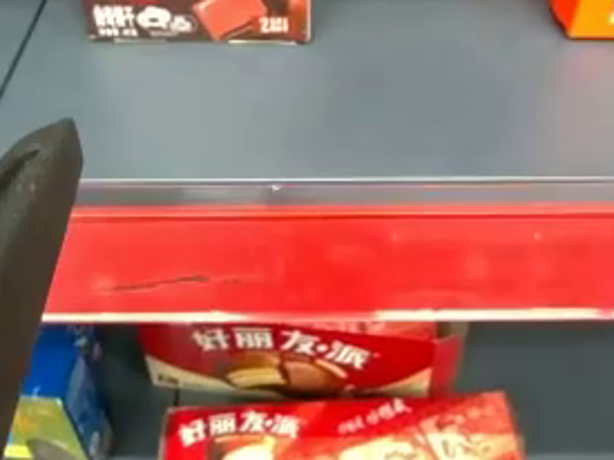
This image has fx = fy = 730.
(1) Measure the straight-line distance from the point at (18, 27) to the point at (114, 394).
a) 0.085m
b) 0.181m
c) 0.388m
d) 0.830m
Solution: c
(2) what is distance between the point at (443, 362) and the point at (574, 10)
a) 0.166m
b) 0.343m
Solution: b
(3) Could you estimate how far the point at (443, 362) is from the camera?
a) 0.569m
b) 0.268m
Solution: a
